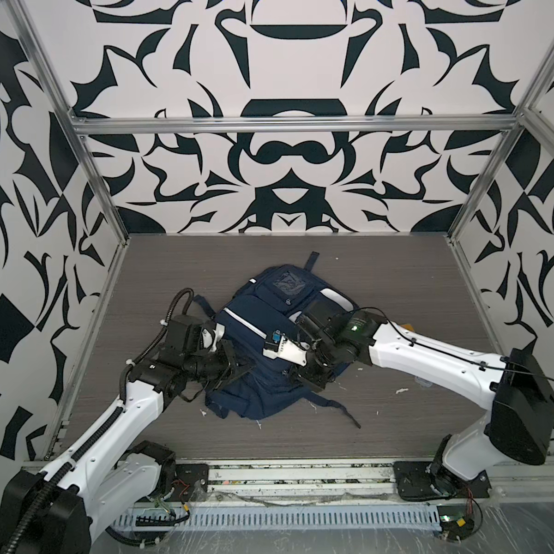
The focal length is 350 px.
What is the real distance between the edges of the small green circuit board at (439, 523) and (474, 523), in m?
0.067
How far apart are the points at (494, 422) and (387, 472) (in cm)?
40.9
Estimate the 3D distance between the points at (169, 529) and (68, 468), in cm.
38.8
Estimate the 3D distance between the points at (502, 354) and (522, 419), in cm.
67.8
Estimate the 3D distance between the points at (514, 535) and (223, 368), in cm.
66.7
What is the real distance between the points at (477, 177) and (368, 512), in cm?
99.7
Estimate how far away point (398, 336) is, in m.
0.549
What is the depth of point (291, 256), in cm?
116.7
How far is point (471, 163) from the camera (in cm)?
107.2
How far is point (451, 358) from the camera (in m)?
0.493
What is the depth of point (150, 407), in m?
0.545
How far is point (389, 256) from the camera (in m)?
1.228
